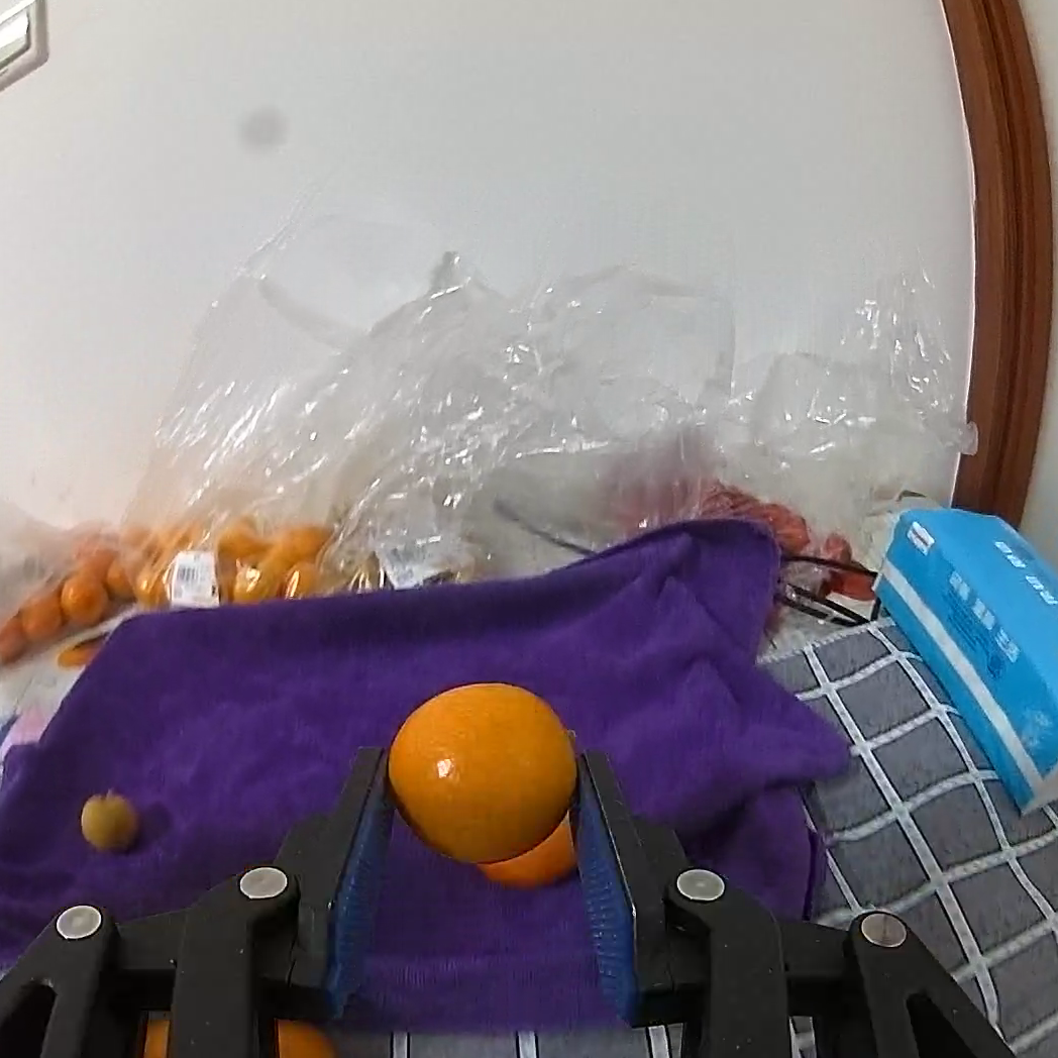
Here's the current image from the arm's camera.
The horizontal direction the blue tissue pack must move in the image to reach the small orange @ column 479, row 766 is left.
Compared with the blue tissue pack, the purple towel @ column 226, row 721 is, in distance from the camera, farther.
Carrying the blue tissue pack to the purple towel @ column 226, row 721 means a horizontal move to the left in the frame.
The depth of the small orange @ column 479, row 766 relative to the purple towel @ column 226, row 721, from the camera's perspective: closer.
